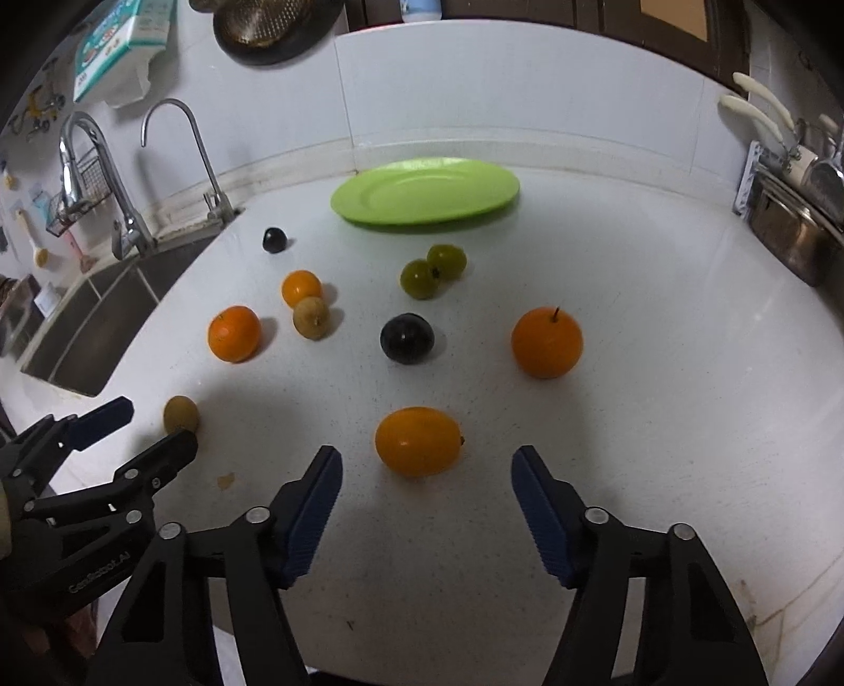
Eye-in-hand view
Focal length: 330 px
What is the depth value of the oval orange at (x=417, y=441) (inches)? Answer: 5.2 inches.
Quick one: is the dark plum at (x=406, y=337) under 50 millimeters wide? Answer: Yes.
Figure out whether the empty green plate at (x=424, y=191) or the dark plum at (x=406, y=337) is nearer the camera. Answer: The dark plum.
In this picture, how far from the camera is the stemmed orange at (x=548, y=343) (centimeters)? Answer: 15.6 centimeters.
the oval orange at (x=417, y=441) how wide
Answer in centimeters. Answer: 3.7 centimeters.
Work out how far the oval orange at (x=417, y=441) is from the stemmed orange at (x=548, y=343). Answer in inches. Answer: 3.2 inches.
